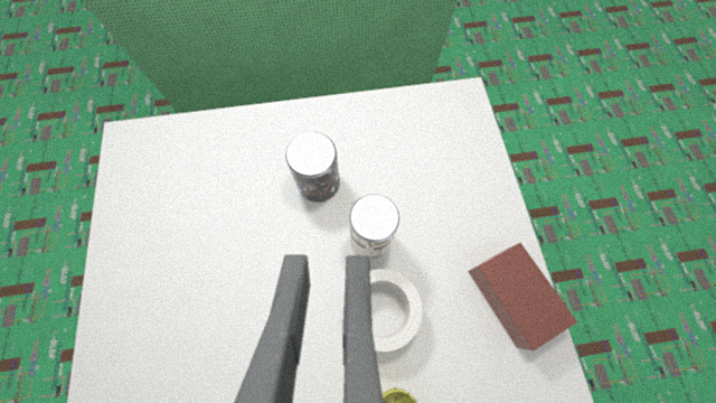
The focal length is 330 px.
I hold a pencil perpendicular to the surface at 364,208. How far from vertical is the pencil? roughly 0 degrees
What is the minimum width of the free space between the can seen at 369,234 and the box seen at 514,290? roughly 13 cm
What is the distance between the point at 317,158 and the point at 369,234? roughly 13 cm
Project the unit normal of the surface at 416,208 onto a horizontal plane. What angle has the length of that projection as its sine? roughly 0 degrees
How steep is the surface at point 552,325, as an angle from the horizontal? roughly 0 degrees
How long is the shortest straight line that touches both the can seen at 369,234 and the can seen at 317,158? roughly 6 cm
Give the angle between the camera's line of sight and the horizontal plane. roughly 70 degrees
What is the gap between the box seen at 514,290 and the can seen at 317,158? roughly 25 cm
